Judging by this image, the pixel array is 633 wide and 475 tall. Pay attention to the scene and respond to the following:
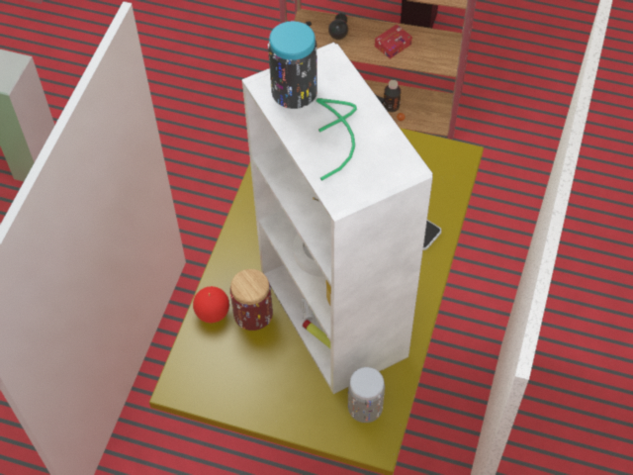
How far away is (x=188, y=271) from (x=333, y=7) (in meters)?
1.24

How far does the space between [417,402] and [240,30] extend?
1.59 metres

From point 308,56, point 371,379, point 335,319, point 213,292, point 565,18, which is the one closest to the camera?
point 308,56

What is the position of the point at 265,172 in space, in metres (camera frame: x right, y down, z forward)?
(-0.093, -0.118, 2.003)

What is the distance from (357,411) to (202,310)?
38.7 centimetres

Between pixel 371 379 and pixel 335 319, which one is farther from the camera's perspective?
pixel 371 379

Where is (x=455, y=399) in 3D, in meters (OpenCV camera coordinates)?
(0.408, 0.475, 3.225)

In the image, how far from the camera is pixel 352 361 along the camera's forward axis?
2147mm

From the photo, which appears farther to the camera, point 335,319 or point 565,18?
point 565,18

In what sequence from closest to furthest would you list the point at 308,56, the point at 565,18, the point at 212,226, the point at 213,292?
1. the point at 308,56
2. the point at 213,292
3. the point at 212,226
4. the point at 565,18

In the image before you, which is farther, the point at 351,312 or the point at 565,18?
the point at 565,18

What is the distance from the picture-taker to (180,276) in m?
3.46

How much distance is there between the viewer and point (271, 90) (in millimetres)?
1814

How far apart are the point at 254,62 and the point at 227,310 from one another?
1.83 m

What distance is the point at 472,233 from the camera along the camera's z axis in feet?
11.61

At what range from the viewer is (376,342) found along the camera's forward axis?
83.98 inches

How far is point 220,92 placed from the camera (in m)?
3.87

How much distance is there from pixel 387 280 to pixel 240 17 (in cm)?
233.5

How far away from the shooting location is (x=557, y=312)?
3379 mm

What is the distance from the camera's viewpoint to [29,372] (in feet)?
8.13

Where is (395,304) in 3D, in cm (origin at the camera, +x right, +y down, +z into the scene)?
(14.6, 12.4, 203.8)

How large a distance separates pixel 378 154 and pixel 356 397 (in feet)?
1.83

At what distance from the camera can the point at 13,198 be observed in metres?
3.63
